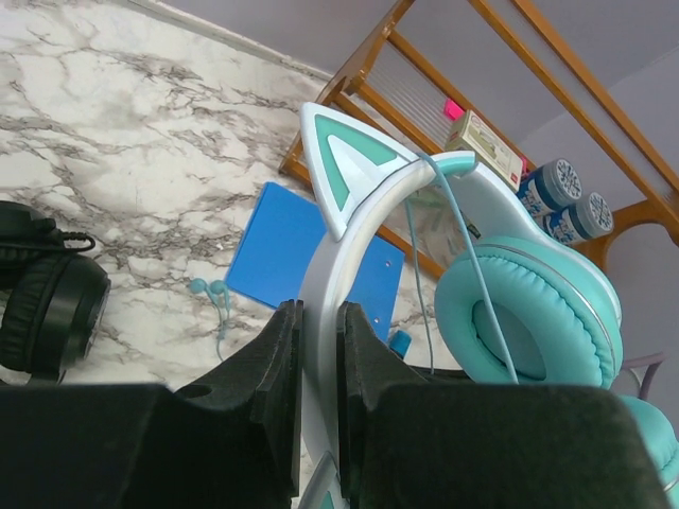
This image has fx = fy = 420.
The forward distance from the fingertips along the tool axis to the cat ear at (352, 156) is 0.05 m.
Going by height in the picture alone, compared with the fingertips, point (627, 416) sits lower.
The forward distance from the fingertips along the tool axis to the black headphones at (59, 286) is 0.10 m.
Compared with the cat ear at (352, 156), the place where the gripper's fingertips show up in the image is lower.
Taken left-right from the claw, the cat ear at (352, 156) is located 0.01 m to the right.
